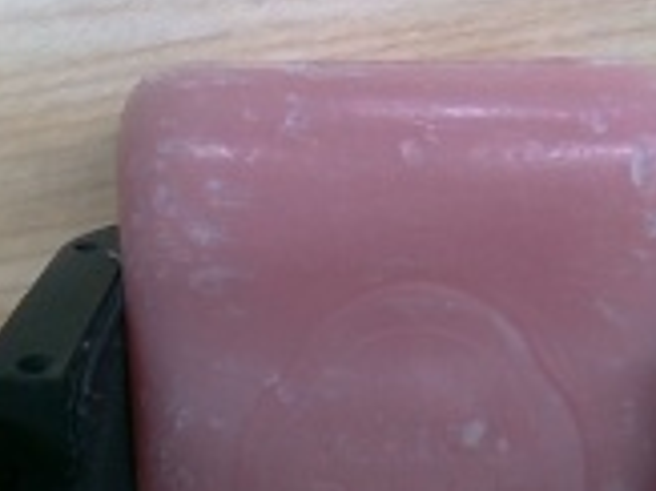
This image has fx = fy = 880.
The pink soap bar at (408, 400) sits 0.072 meters from the camera.
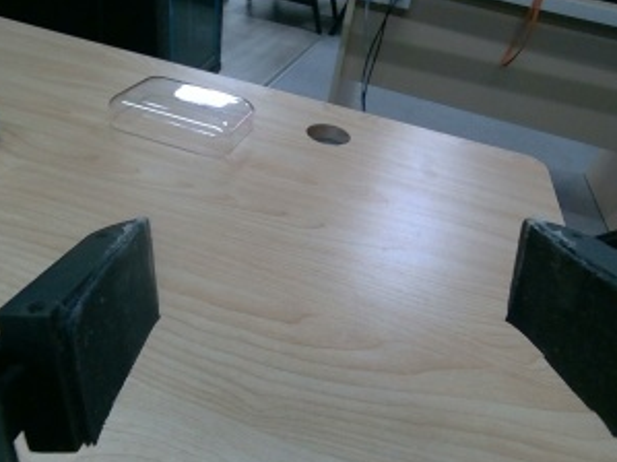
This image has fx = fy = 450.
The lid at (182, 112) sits 0.433 meters from the camera.
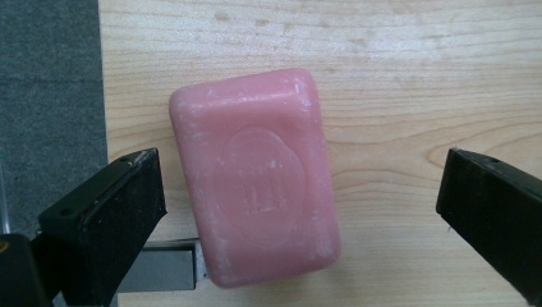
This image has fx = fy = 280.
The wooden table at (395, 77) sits 0.126 meters from the camera.
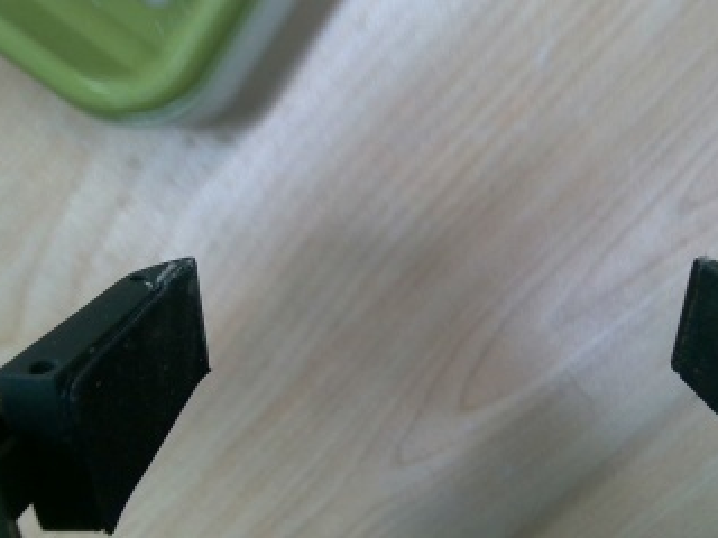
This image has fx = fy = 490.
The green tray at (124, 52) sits 0.124 meters from the camera.
